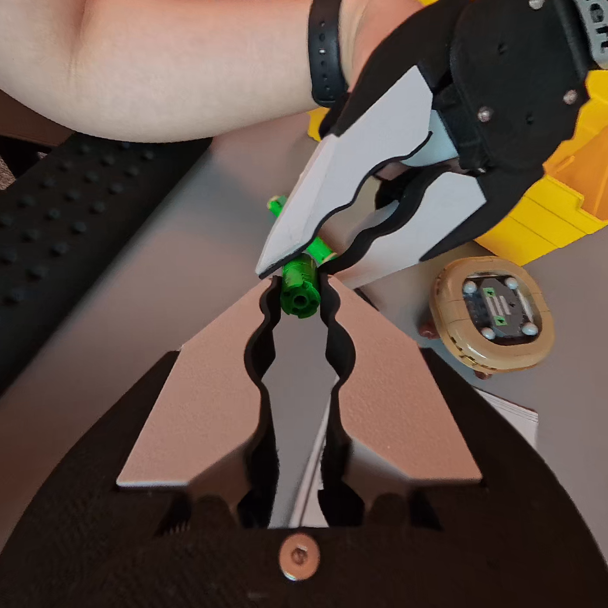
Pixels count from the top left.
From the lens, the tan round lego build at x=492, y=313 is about 27 cm away.
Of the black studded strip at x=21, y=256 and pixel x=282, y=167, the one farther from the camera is pixel x=282, y=167.
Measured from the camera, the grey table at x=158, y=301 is 28 cm away.
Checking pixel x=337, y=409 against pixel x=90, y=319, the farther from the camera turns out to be pixel x=90, y=319.
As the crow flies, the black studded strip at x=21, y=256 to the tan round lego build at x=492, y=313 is 35 cm.
